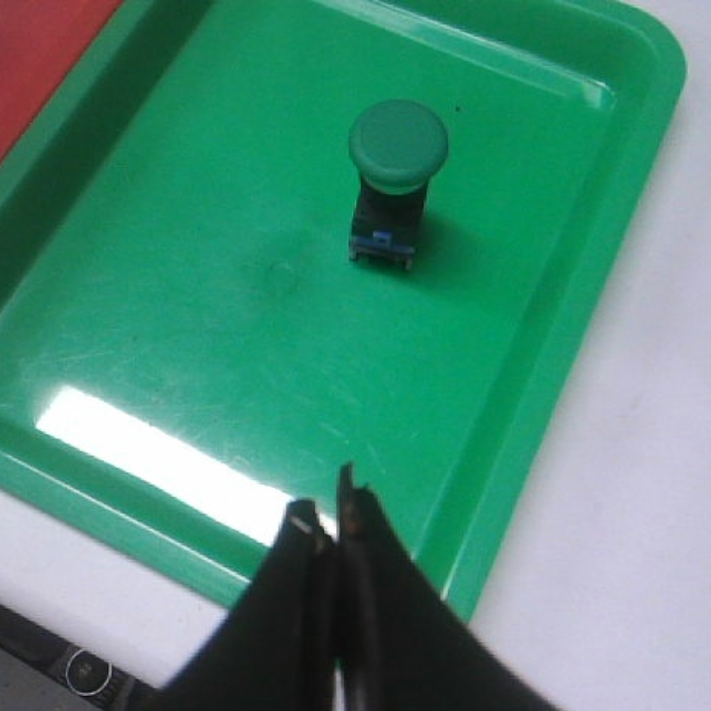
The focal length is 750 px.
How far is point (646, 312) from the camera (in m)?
0.341
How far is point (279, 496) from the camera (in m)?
0.312
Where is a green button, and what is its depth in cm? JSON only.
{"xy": [396, 141], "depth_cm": 28.8}
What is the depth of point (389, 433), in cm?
32.2
